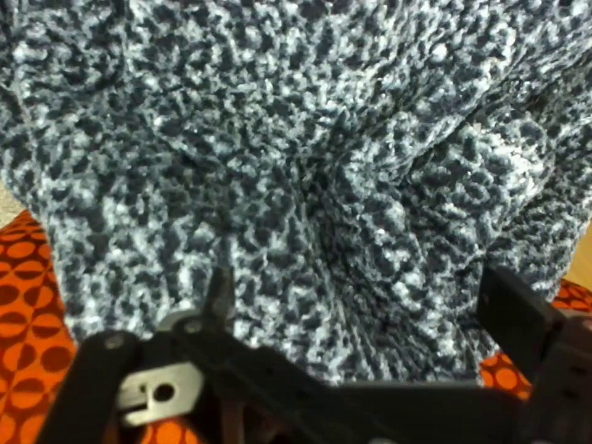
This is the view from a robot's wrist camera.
### What's the camera depth reading for the spot at pixel (79,82)? (Unit: millimeters)
Around 221 mm.

### Is it the blanket at (253,123) or the spot at pixel (283,174) that's closer to the camera?
The spot at pixel (283,174), by the look of it.

### Does the gap between the lens and the spot at pixel (168,93) exceed 500 mm? Return a boolean.
False

### Which one is more in the foreground, the spot at pixel (561,295) or the spot at pixel (192,425)?
It looks like the spot at pixel (192,425) is nearer.

### As seen in the photo, which lies farther from the camera: the spot at pixel (526,176) or the spot at pixel (208,47)?
The spot at pixel (526,176) is further away.

### What is the true 3D distance from the spot at pixel (526,176) to the spot at pixel (192,425)? (Unit: millimeters)
I'd say 222 mm.

